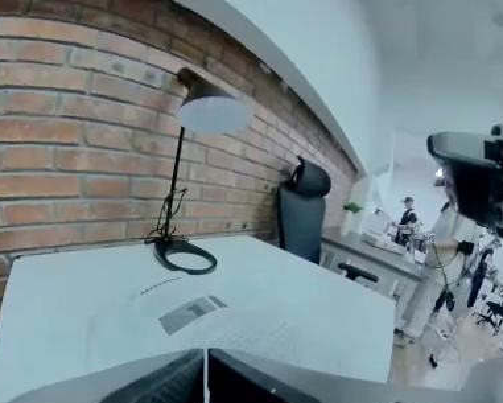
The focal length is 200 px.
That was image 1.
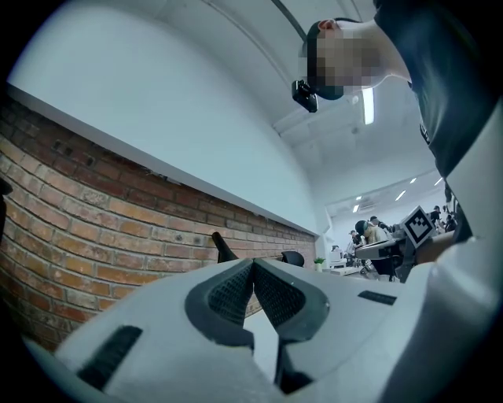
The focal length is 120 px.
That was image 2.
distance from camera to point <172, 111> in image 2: 15.6 inches
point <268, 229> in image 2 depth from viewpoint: 40.5 inches
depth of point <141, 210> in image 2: 14.3 inches
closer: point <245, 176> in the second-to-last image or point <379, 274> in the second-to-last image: Point <245, 176> in the second-to-last image
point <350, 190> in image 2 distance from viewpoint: 85.7 inches
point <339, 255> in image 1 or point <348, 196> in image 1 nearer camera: Point <339, 255> in image 1
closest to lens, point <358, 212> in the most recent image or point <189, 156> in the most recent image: Point <189, 156> in the most recent image
